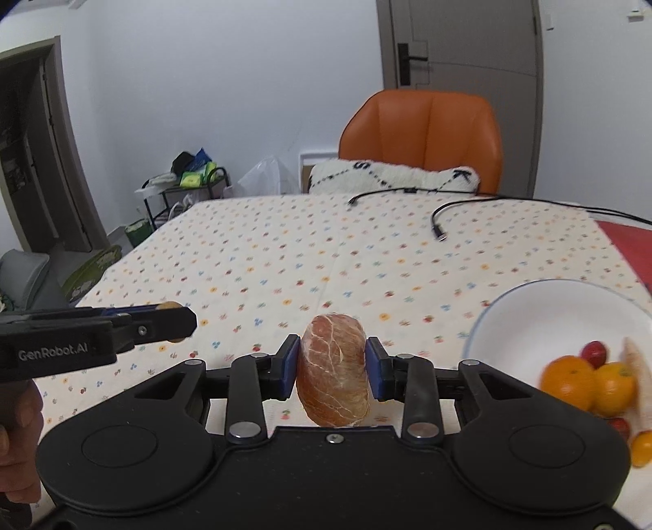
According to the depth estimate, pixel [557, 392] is 0.131 m from the camera.
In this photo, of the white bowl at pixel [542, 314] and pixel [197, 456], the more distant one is the white bowl at pixel [542, 314].
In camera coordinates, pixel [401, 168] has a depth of 0.764 m.
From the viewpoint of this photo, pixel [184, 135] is 1.695 m away.
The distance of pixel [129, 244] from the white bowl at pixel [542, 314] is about 2.727 m.
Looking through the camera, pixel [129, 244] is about 2.141 m away.
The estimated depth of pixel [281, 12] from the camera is 1.182 m.
